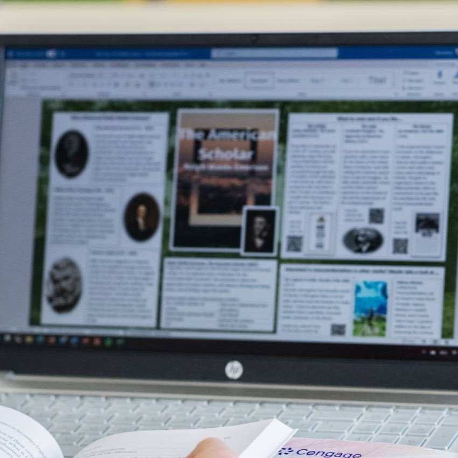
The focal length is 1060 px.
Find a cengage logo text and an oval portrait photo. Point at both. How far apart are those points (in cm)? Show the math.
Cengage logo text: at (318, 453), depth ~ 57.5 cm
Oval portrait photo: at (63, 285), depth ~ 72.5 cm
Gap in the image plane ~ 18.1 cm
Depth gap = 72.5 - 57.5 = 15.0 cm
Distance = sqrt(gap in the image plane**2 + depth gap**2) = sqrt(18.1**2 + 15.0**2) = 23.5 cm
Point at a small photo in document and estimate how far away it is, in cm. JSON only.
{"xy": [370, 308], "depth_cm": 68.8}
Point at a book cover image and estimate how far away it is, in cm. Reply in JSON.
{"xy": [221, 175], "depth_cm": 71.4}
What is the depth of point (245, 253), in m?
0.704
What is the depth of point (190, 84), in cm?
72.1
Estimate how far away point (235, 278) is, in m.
0.705
